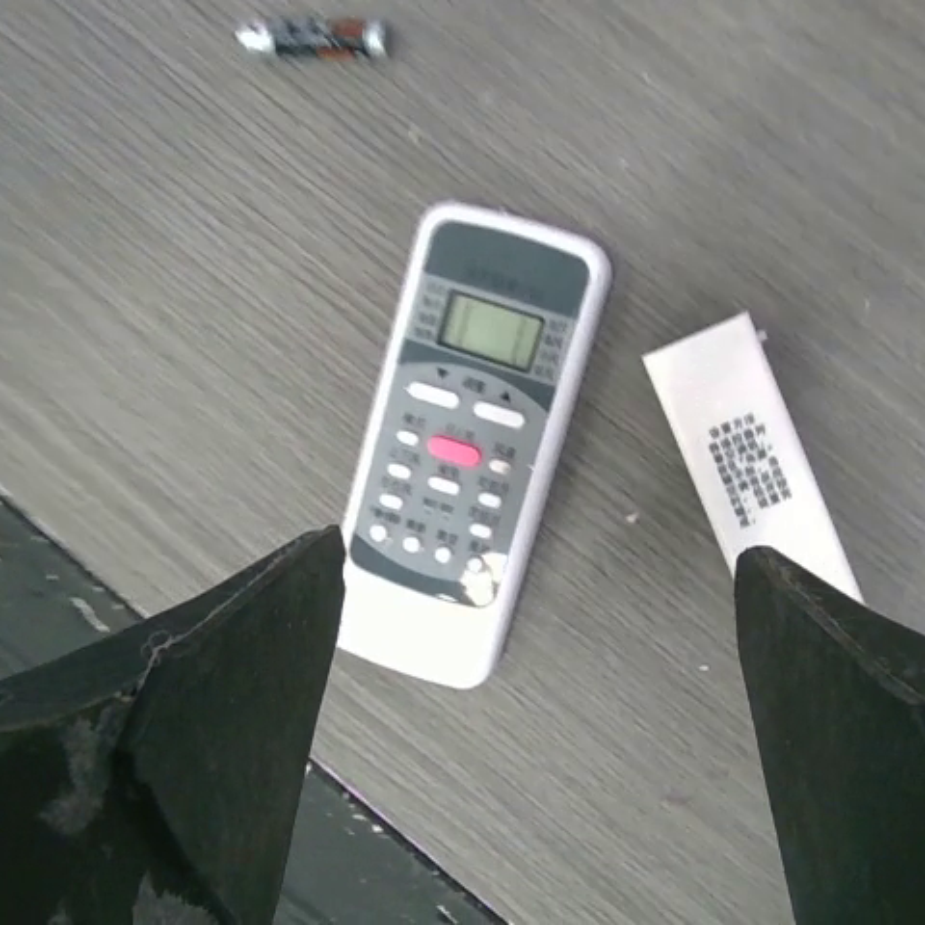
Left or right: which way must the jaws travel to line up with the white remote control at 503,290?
The side of the gripper that the white remote control at 503,290 is on is the left.

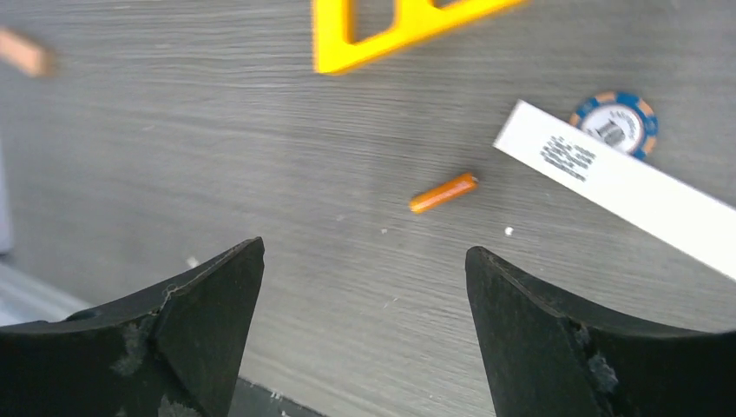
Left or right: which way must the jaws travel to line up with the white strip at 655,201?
The side of the gripper that the white strip at 655,201 is on is the right.

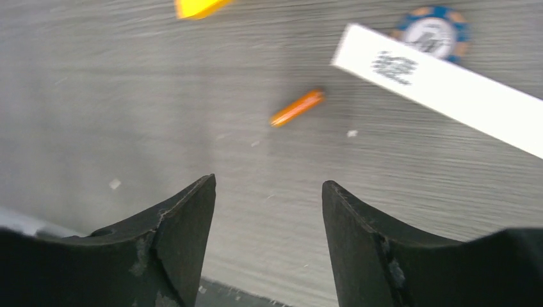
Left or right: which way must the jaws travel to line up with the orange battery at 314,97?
The side of the gripper that the orange battery at 314,97 is on is the right.

